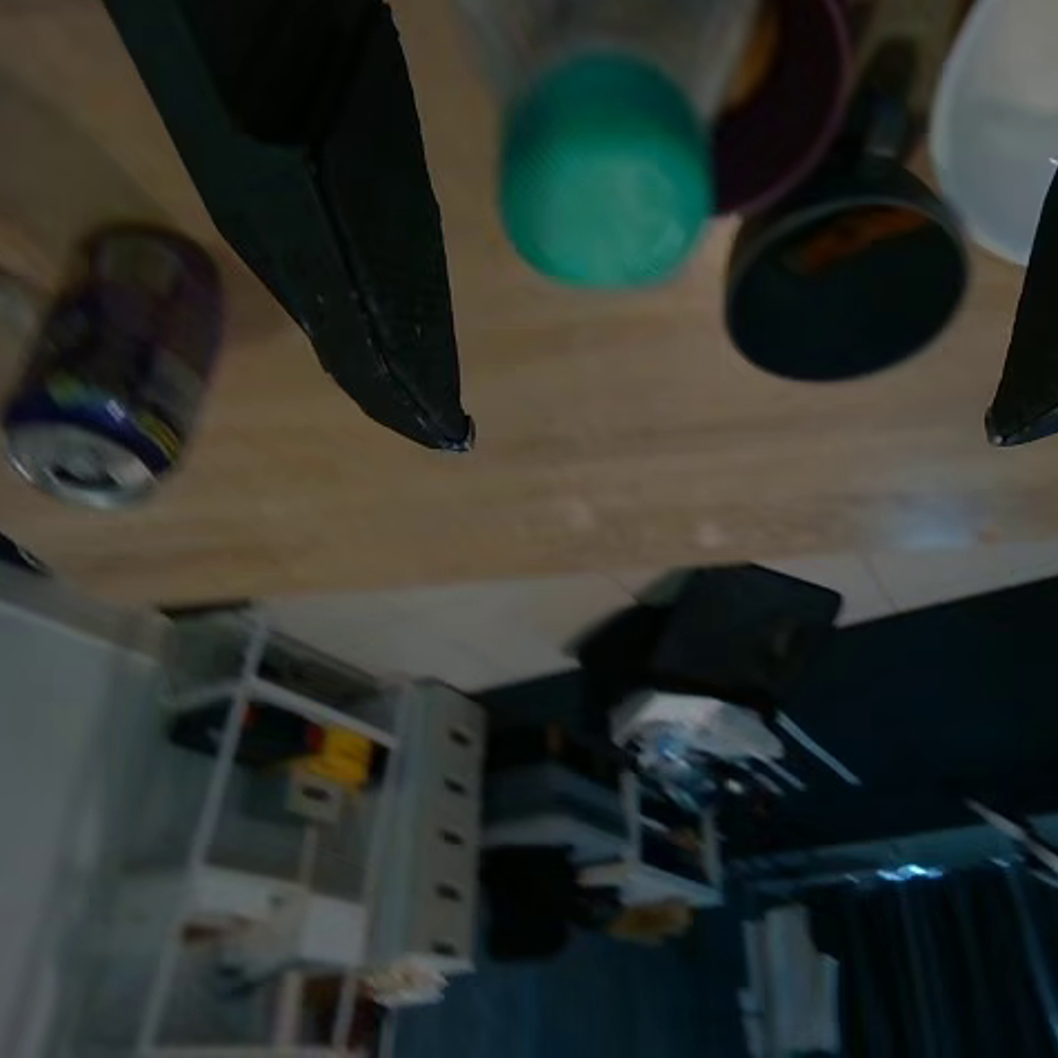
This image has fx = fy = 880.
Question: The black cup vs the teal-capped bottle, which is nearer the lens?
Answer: teal-capped bottle

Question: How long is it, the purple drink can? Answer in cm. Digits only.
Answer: 13.3

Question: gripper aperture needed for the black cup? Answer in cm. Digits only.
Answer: 9.5

